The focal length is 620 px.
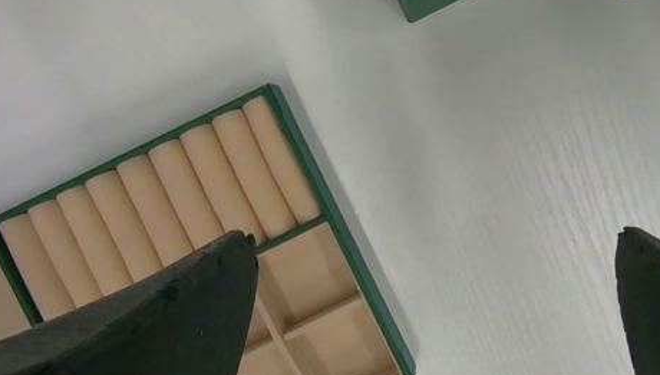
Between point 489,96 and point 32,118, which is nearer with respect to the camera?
point 489,96

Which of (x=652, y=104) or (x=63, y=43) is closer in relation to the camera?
(x=652, y=104)

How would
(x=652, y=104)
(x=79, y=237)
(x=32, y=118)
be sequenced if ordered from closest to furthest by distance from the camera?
(x=652, y=104) → (x=79, y=237) → (x=32, y=118)

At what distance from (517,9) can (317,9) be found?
0.322ft

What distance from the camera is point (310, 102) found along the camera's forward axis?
312 mm

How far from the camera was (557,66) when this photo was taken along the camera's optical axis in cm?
29.0

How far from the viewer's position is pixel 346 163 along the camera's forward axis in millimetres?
311

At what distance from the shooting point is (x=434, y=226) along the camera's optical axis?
1.007ft

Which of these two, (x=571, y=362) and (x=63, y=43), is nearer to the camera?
(x=571, y=362)

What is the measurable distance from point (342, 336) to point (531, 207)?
11.3 cm

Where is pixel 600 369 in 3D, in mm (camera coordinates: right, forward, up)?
(137, 299, -93)

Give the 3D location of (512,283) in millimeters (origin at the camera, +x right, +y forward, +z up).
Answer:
(92, 303, -49)

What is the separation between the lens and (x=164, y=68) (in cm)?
32.2

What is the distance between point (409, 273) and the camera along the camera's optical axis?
311mm

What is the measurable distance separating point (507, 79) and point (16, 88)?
0.795ft

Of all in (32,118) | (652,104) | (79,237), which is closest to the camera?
(652,104)

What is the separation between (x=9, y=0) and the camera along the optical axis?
1.087 feet

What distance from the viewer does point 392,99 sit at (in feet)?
1.000

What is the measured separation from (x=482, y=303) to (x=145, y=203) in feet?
0.554

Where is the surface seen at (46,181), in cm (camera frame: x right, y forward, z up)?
(-13.8, 33.6, 0.3)

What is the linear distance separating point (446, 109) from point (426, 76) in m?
0.019

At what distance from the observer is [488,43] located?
29.5cm

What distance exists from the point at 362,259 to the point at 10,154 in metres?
0.182
